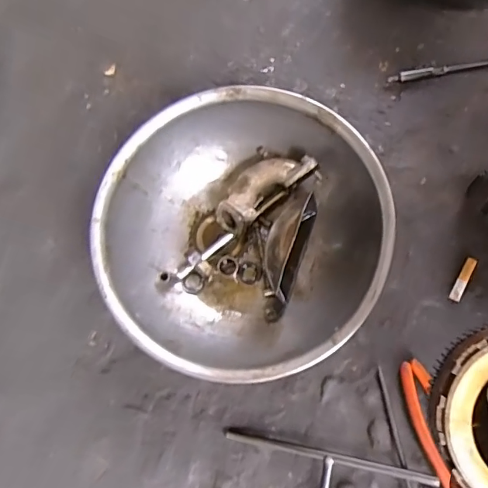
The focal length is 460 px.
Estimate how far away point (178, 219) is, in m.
0.399
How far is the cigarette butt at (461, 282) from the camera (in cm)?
48.0
